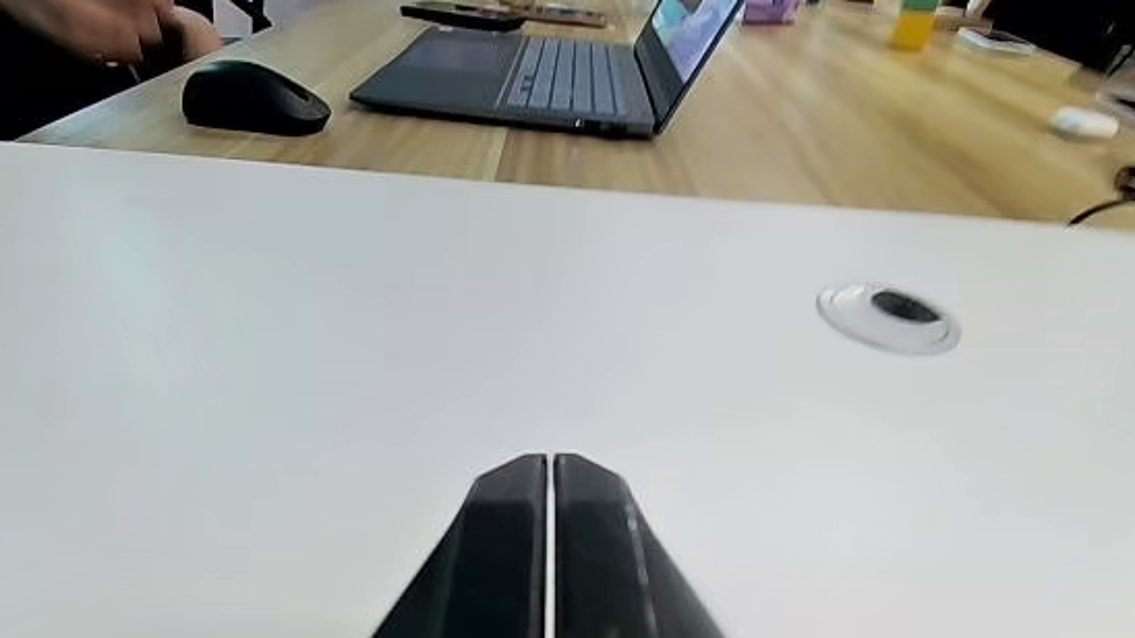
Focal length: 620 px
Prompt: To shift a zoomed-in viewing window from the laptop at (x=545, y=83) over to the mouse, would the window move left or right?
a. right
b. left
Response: b. left

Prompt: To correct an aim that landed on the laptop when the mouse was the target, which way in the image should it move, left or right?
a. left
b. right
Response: a. left

